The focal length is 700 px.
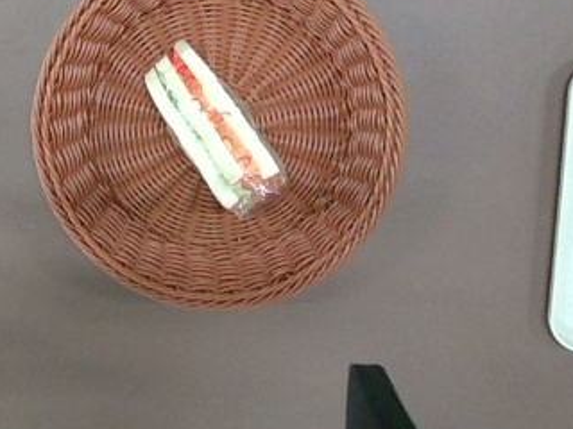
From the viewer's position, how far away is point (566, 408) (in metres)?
0.691

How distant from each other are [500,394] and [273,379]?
0.209 metres

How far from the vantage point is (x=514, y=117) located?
2.038ft

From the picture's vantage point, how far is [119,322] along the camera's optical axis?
0.628 meters

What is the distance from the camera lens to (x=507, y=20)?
600mm

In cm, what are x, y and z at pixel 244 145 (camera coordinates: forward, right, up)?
(48.2, -3.0, 4.8)

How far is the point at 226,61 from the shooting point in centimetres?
56.9

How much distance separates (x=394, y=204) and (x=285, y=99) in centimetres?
13.7

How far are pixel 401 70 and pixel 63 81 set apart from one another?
0.932 ft

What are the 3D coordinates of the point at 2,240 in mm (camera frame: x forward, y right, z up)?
(598, -253, -24)

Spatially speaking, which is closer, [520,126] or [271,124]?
[271,124]

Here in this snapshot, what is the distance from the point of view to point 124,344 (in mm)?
633

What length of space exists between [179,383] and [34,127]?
10.74 inches

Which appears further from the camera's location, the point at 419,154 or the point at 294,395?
the point at 294,395

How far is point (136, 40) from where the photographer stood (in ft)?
1.825

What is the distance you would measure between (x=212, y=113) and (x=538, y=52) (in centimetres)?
29.7

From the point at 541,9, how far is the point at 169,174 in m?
0.344

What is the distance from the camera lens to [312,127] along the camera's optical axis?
59.0 centimetres

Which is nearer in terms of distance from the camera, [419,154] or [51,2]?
[51,2]

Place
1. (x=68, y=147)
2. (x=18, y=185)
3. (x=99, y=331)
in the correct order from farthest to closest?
(x=99, y=331)
(x=18, y=185)
(x=68, y=147)

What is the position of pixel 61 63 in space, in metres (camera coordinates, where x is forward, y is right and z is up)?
(0.516, -0.174, 0.117)

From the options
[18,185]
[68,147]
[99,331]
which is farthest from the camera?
[99,331]

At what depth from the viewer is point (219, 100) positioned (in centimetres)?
49.8
